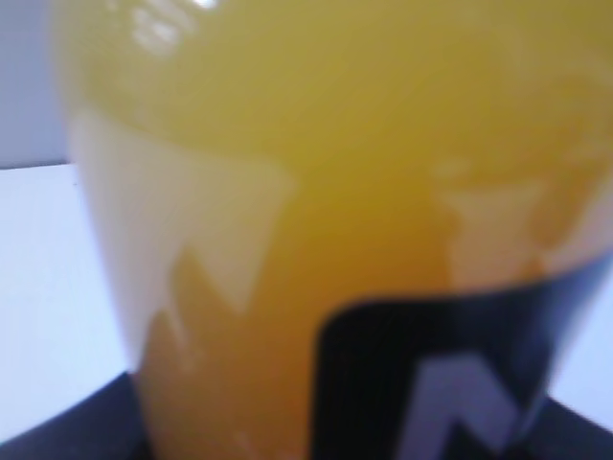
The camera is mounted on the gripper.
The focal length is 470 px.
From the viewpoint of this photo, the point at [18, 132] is 231 millimeters away.
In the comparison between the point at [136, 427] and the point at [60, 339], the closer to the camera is the point at [136, 427].
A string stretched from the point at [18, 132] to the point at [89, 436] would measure 211 millimeters.
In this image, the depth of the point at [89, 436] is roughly 66 millimeters.
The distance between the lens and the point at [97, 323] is 146 millimeters.
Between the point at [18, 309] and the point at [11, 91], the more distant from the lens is the point at [11, 91].
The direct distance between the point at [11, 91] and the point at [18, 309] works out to 123 millimeters.
